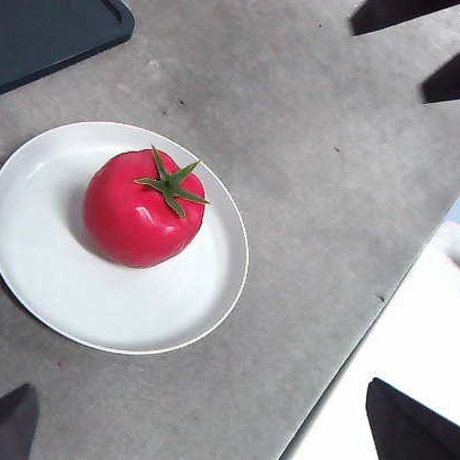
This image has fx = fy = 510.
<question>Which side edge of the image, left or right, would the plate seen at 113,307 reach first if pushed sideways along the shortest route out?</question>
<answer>Left.</answer>
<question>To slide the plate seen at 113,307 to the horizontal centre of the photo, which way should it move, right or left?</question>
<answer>Right.</answer>
